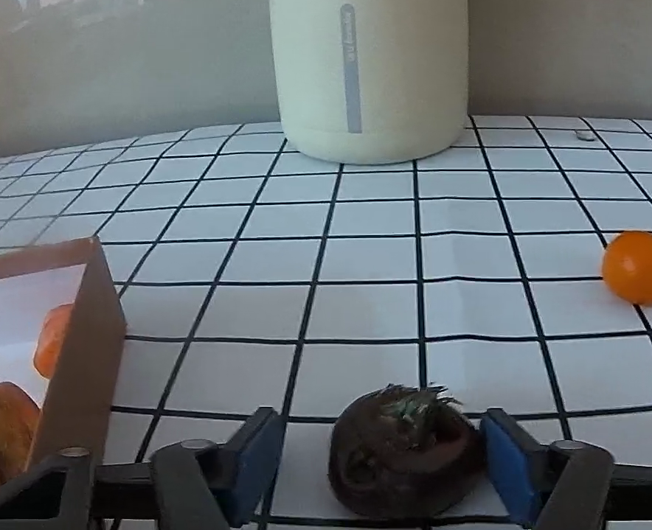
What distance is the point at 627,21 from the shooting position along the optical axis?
373 millimetres

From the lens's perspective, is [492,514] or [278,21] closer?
[492,514]

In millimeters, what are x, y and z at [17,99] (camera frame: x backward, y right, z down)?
(-475, -313, -166)

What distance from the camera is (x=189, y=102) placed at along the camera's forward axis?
46.2 cm

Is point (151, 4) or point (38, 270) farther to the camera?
point (151, 4)

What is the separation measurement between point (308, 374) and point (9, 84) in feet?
1.540

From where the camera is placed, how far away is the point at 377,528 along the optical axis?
141 millimetres

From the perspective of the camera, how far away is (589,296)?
0.216 m

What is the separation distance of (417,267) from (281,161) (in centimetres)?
16.2

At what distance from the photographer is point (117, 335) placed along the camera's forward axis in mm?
215

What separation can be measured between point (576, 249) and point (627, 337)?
0.066 m

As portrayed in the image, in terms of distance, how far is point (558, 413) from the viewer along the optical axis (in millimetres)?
167

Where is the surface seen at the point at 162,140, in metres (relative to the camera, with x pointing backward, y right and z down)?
(-0.442, -0.138, -0.105)

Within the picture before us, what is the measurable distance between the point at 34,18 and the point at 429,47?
0.374 meters

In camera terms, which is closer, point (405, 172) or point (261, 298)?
point (261, 298)

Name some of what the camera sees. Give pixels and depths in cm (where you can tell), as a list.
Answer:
- dark brown water chestnut (407, 461)
- small orange fruit (639, 267): 19.7 cm
- brown box (82, 339): 17.2 cm
- cream thermos jug (366, 0): 29.1 cm

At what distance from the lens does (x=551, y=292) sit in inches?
8.75

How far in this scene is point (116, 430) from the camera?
0.182 meters
